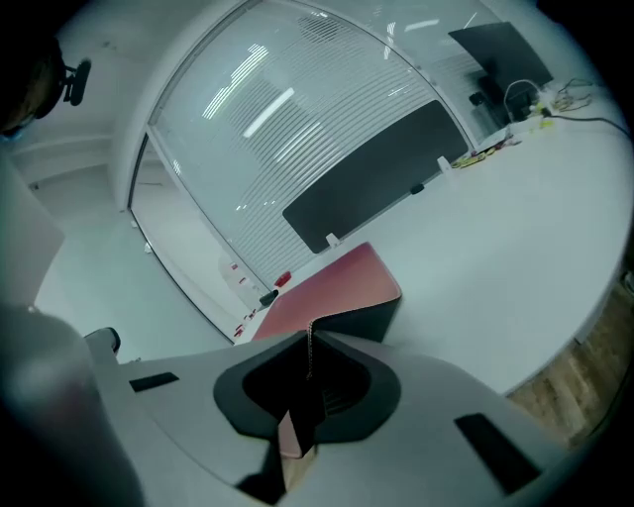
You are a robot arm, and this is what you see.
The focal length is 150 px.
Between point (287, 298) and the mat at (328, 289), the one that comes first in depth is the mat at (328, 289).
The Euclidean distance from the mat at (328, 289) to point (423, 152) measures 59.4 cm.
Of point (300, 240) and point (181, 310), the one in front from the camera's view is point (300, 240).
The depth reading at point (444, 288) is 14.1 cm.
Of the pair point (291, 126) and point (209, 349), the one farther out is point (209, 349).
